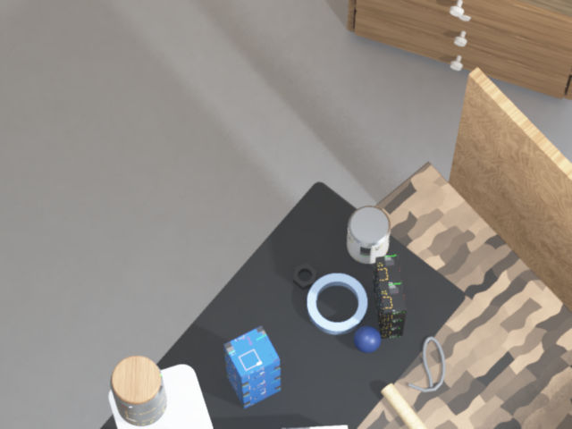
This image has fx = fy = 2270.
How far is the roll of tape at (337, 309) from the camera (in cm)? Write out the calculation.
Physical size ≈ 10.8 cm
Endpoints: (337, 273), (337, 333)
Size in pixels = 333 - 273 = 60 px
Distance = focal length * physical size / size in pixels = 2270 * 10.8 / 60 = 408.6 cm
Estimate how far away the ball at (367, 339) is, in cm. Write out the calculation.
Physical size ≈ 4.6 cm
Endpoints: (367, 325), (367, 352)
Size in pixels = 352 - 325 = 27 px
Distance = focal length * physical size / size in pixels = 2270 * 4.6 / 27 = 386.7 cm
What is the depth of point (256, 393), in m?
3.89
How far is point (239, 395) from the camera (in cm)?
392.1
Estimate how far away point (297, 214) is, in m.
4.06
